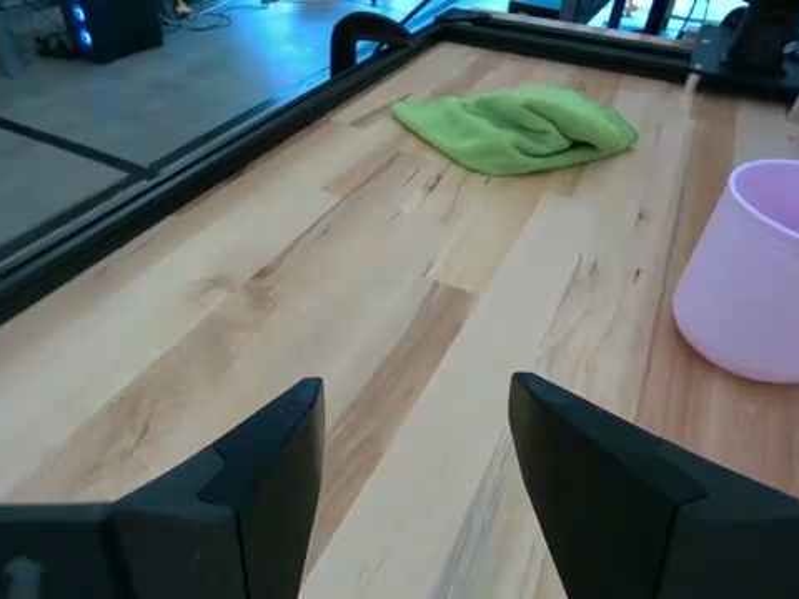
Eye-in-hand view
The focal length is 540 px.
Can the hand, opened 0.032 m, get around the green cloth?
Nope
Which is closer to the camera if you compare the light purple mug and the green cloth?
light purple mug
Tell me the actual length of the green cloth. Use m. Digits only.
0.173
Let me check the distance from the green cloth at (x=535, y=127) to the light purple mug at (x=783, y=293). Use m. Digits only.
0.238
